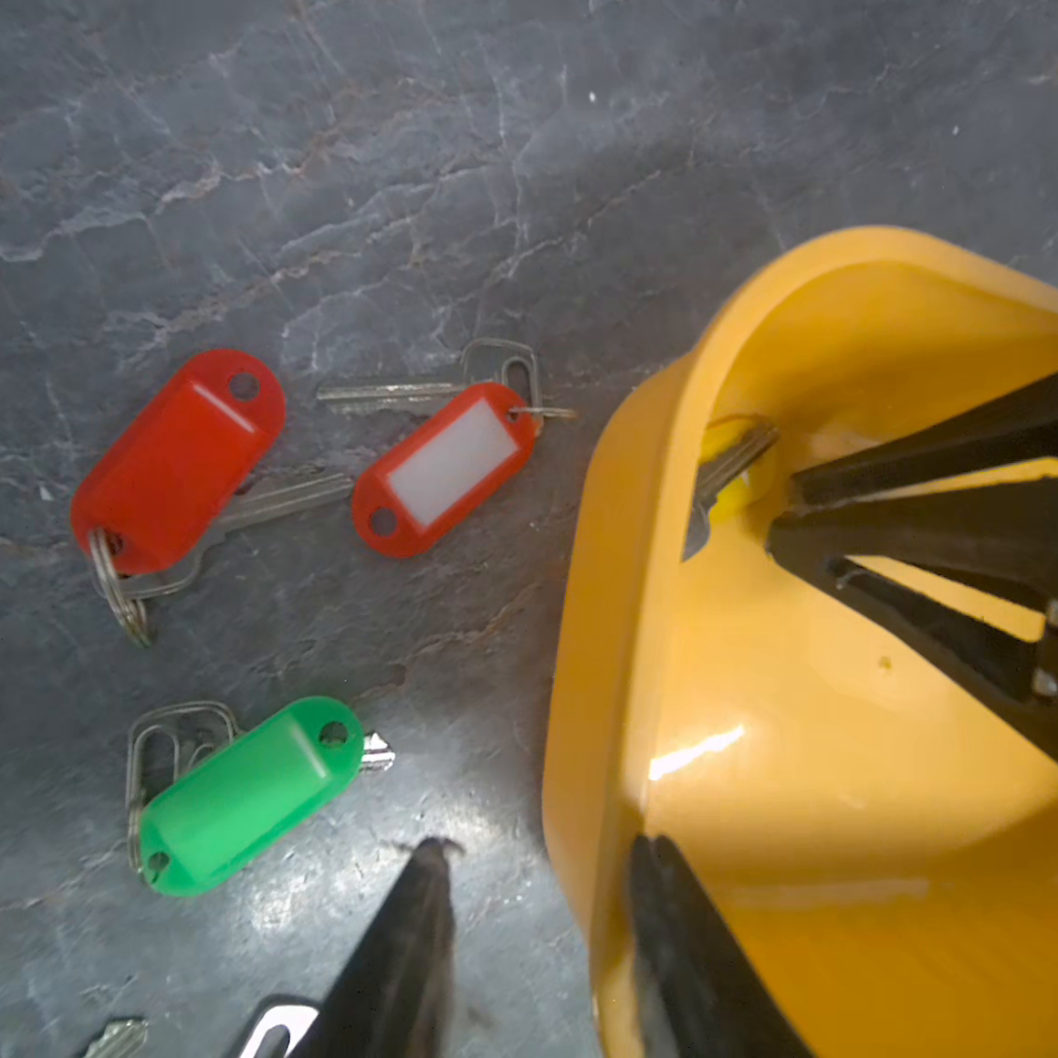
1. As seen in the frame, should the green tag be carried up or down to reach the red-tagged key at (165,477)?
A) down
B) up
B) up
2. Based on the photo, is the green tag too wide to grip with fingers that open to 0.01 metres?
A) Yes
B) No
A) Yes
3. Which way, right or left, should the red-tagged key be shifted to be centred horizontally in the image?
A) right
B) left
A) right
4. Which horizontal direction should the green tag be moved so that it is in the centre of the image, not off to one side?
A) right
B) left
A) right
